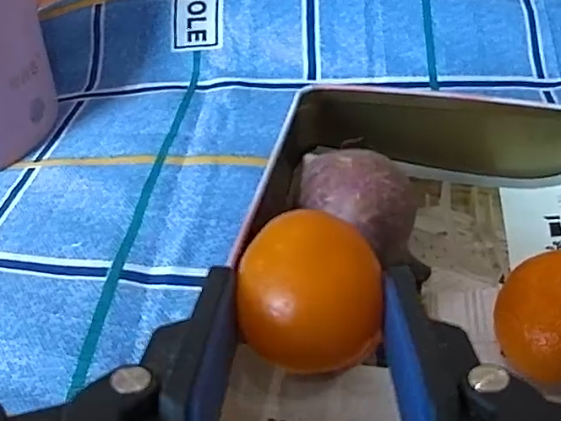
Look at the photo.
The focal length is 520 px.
To get to the blue checked cloth located at (32, 307), must the orange located at (309, 276) move right or left in the picture?
left

Seen from the camera, does the blue checked cloth located at (32, 307) have to move closer or farther to get over to the orange located at (309, 276)?
closer

Is the orange located at (309, 276) too wide for the robot's fingers, which open to 20 millimeters?
yep

